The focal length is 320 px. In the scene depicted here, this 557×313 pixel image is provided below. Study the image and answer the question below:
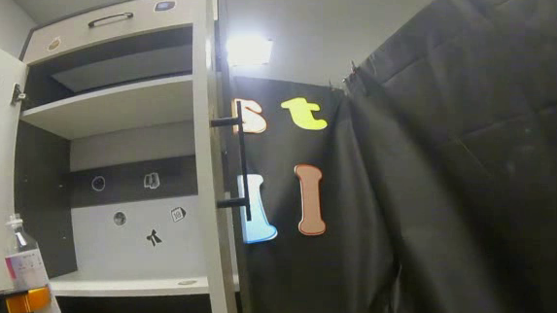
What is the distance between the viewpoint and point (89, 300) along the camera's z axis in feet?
2.148

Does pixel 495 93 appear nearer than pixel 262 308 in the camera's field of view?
Yes

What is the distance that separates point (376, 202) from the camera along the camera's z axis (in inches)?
50.57

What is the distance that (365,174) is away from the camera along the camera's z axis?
4.449ft

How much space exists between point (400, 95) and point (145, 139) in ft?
3.107

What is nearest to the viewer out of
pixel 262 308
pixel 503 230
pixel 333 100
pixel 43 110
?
pixel 43 110

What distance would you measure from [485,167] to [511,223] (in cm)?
19.9

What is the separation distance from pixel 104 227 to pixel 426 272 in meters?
1.088

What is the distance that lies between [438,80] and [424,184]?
435 millimetres

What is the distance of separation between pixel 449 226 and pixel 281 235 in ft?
1.998

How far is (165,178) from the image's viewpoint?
2.631 feet

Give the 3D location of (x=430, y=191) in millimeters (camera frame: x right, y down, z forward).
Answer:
(553, 121, 1036)

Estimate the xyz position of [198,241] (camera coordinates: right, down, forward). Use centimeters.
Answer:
(-21.2, 25.1, 77.6)

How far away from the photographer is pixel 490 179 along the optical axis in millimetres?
768

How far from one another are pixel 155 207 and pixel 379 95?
41.43 inches

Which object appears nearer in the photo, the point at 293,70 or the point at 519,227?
the point at 519,227

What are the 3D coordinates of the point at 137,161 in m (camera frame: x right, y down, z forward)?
(-0.386, 0.003, 0.800)

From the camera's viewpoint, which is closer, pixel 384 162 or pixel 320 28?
pixel 384 162

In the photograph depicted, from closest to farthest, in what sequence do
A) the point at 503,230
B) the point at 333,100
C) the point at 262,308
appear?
the point at 503,230 → the point at 262,308 → the point at 333,100

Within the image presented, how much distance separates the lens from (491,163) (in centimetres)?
76.2

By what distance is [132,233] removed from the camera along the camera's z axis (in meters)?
0.754

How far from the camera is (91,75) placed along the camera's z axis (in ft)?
2.366

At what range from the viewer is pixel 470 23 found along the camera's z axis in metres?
0.760
